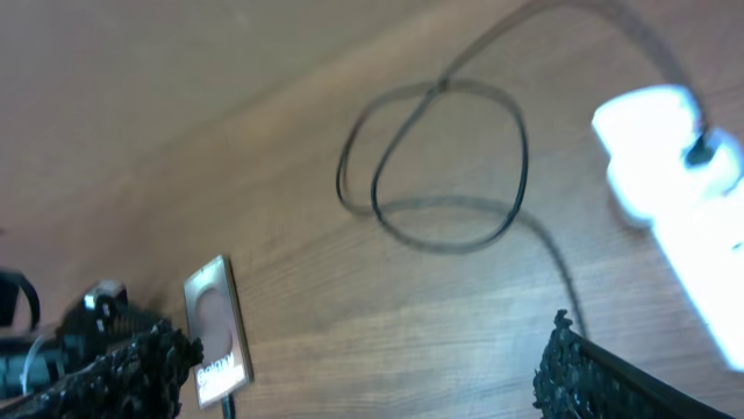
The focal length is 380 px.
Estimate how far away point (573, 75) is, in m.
0.36
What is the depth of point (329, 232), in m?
0.43
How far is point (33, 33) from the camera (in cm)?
47.4
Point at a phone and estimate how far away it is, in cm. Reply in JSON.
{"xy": [217, 329], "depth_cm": 44.9}
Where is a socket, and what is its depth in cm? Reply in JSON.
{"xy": [686, 210], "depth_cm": 25.7}
